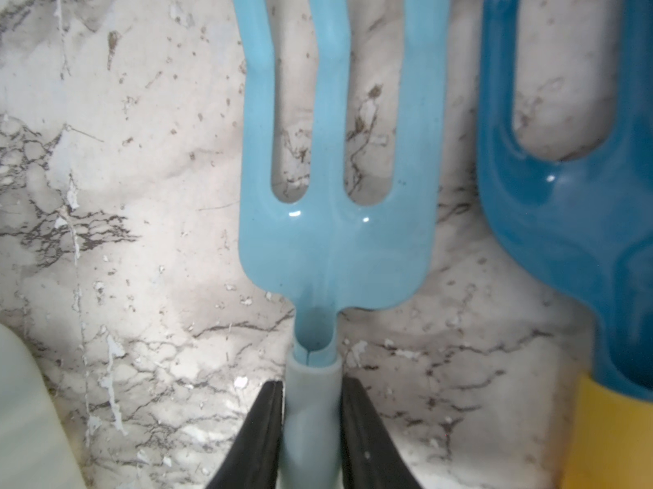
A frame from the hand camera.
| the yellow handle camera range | 7 centimetres |
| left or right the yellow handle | Right |
